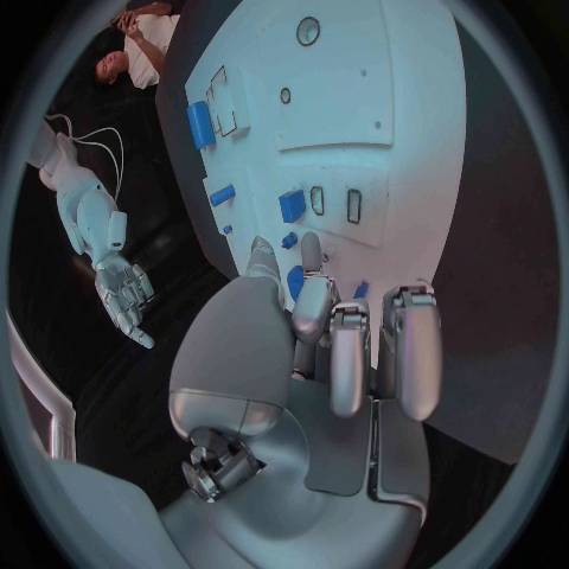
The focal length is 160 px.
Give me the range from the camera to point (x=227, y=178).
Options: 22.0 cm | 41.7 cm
22.0 cm

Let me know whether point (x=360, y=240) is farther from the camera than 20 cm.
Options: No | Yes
No

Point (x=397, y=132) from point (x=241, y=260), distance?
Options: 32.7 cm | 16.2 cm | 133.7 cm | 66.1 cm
32.7 cm

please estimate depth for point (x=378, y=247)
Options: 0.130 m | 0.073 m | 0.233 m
0.130 m

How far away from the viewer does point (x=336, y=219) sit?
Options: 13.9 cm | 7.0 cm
13.9 cm

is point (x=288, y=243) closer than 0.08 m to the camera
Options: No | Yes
No

